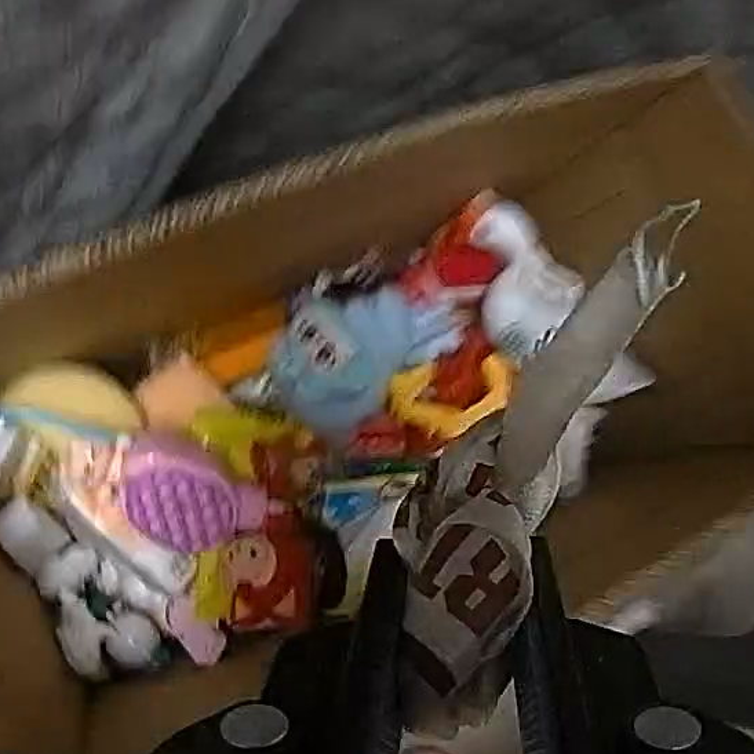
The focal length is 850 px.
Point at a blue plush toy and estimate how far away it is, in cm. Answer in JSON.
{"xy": [332, 363], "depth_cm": 46.4}
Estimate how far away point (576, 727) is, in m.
0.08
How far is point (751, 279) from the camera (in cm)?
39.5
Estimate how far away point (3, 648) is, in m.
0.30
